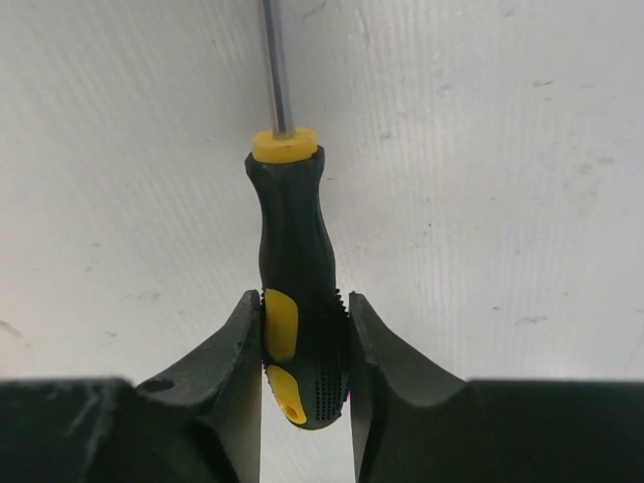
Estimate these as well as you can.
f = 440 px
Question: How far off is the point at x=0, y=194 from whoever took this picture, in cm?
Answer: Approx. 18.6 cm.

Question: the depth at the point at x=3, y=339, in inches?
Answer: Approx. 9.3 in.

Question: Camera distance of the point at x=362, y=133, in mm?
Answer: Approx. 176 mm.

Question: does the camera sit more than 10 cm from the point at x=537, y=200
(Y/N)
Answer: Y.

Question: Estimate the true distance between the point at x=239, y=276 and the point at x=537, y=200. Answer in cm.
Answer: Approx. 14.4 cm.

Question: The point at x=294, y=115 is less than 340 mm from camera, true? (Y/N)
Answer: Y.

